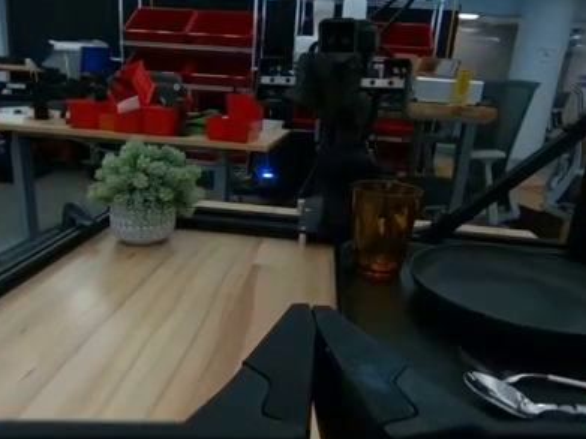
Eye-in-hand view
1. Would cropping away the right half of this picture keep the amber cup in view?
no
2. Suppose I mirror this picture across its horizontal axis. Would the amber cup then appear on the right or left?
right
